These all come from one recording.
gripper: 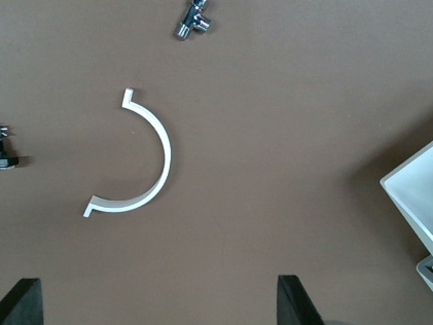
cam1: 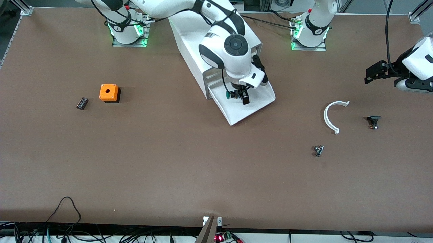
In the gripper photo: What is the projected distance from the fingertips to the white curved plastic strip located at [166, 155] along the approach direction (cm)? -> 39.9 cm.
